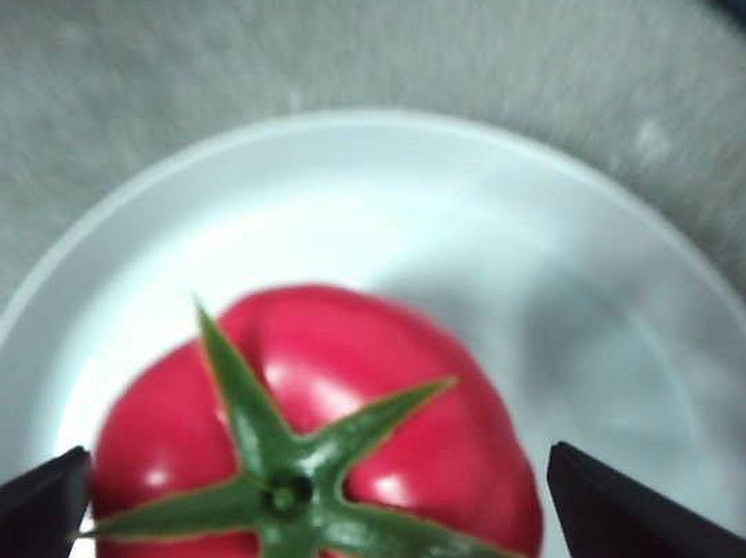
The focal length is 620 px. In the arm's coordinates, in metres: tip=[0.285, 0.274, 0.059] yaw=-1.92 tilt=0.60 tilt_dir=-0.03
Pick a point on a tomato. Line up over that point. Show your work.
Tomato: pixel (309, 469)
Going straight down, the gripper lands at: (324, 464)
Gap right in the picture ≈ 0.004 m
Gap up in the picture ≈ 0.000 m
Picture right, in the arm's axes = (cos(yaw), sin(yaw)) = (cos(-1.92), sin(-1.92)) = (-0.342, -0.940)
Picture up, in the arm's axes = (-sin(yaw), cos(yaw)) = (0.940, -0.342)
Move = gap right · picture right + gap up · picture up = 0.004 · (-0.342, -0.940) + 0.000 · (0.940, -0.342) = (-0.001, -0.004) m
Target = tip + move = (0.285, 0.274) + (-0.001, -0.004) = (0.284, 0.270) m
Length of the move = √((-0.001)² + (-0.004)²) = 0.004 m
Lined up already (within 0.02 m)? 0.004 < 0.02, so yes
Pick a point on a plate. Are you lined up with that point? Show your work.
Plate: pixel (419, 193)
Going straight down, the gripper lands at: (324, 464)
Gap right in the picture ≈ 0.019 m
Gap up in the picture ≈ 0.063 m
Picture right, in the arm's axes = (cos(yaw), sin(yaw)) = (cos(-1.92), sin(-1.92)) = (-0.342, -0.940)
Picture up, in the arm's axes = (-sin(yaw), cos(yaw)) = (0.940, -0.342)
Move = gap right · picture right + gap up · picture up = 0.019 · (-0.342, -0.940) + 0.063 · (0.940, -0.342) = (0.053, -0.039) m
Target = tip + move = (0.285, 0.274) + (0.053, -0.039) = (0.338, 0.235) m
Length of the move = √(0.053² + (-0.039)²) = 0.066 m
Lined up (within 0.02 m)? 0.066 ≥ 0.02, so no
